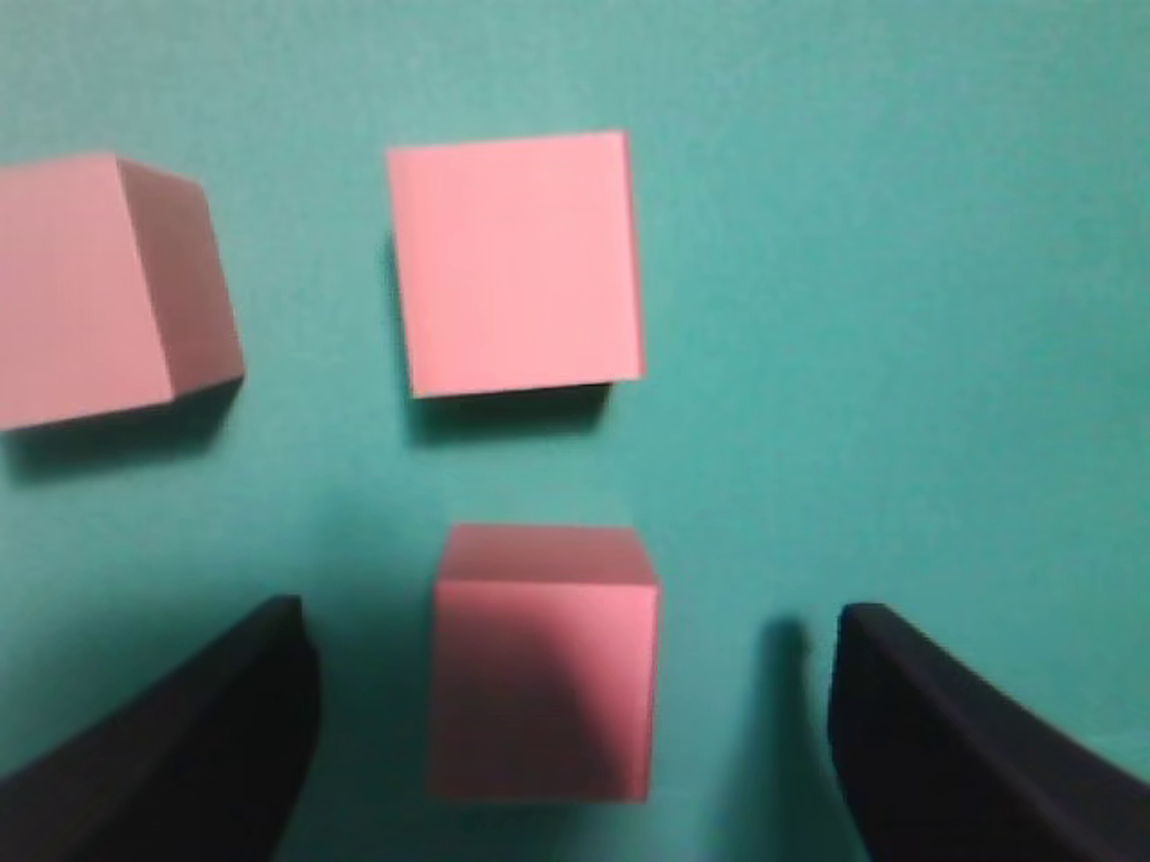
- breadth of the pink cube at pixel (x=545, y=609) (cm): 2.9
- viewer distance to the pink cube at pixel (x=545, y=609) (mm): 115
